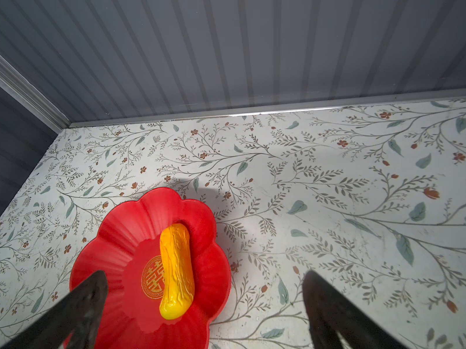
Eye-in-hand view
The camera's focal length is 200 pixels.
1. Along the approach direction, how far must the gripper still advance to reach the yellow fruit at 173,239 (cm)?
15.8
2. Tell the distance of the fingers tips to the fruit bowl at 123,252. Answer in cm.
30.5
3. Determine if the yellow fruit at 173,239 is positioned left of the end effector. Write 1 for yes and 0 for no.
1
